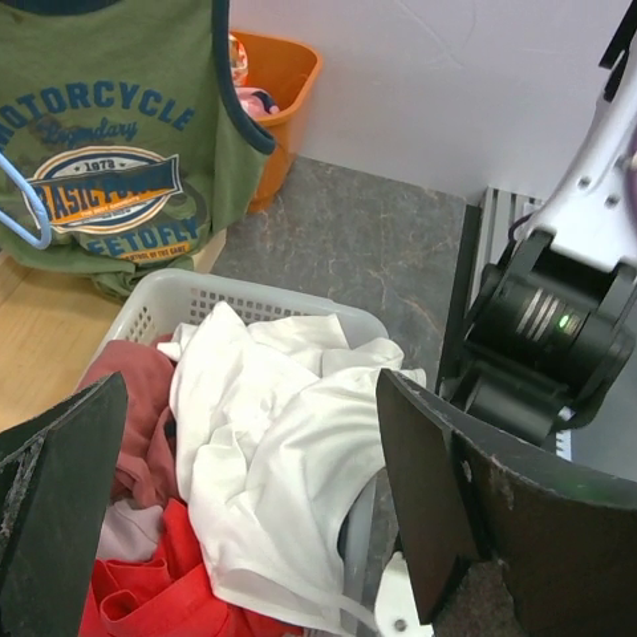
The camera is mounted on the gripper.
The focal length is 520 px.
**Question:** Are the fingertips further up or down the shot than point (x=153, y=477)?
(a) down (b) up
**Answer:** b

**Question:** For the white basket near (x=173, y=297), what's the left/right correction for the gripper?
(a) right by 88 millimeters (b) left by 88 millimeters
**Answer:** b

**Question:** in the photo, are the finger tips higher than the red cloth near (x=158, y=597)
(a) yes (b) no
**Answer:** a

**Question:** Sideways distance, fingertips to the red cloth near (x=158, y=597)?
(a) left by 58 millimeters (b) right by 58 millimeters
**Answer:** a

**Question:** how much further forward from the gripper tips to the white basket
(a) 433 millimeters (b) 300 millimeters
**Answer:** b

